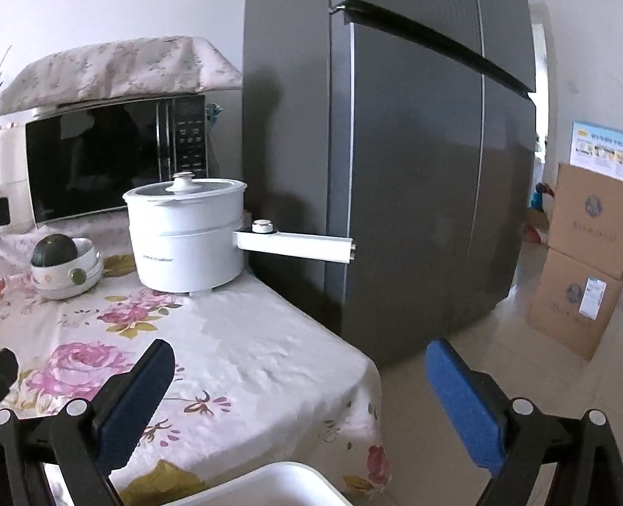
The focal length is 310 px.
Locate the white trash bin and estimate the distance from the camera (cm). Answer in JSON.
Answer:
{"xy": [297, 481], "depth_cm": 26.6}

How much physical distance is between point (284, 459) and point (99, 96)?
28.88 inches

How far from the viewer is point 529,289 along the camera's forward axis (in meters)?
1.19

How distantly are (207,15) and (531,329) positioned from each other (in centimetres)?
156.5

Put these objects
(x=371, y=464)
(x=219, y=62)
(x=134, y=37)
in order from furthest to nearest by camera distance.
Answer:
(x=134, y=37) > (x=219, y=62) > (x=371, y=464)

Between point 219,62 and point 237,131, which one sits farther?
point 237,131

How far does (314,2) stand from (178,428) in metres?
0.73

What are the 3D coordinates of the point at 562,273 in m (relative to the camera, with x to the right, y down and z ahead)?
(0.854, 0.067, 0.794)

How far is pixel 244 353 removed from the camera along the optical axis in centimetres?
37.5

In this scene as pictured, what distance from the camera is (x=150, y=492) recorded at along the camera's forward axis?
0.19m

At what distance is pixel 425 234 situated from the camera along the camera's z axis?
0.64 meters

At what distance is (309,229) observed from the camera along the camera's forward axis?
654 mm

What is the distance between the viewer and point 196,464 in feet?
0.72

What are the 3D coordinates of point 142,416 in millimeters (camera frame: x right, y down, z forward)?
(-51, 49, 74)

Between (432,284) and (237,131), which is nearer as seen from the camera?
(432,284)

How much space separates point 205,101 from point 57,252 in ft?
1.49

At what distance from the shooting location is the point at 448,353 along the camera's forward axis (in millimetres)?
94

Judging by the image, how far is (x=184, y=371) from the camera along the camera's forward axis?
0.33m
